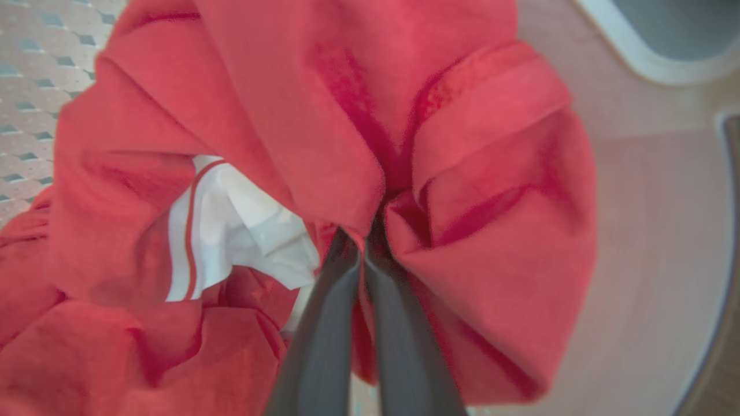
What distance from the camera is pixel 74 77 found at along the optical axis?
12.8 centimetres

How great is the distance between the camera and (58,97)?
12.7 cm

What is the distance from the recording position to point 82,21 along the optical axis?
0.11 metres
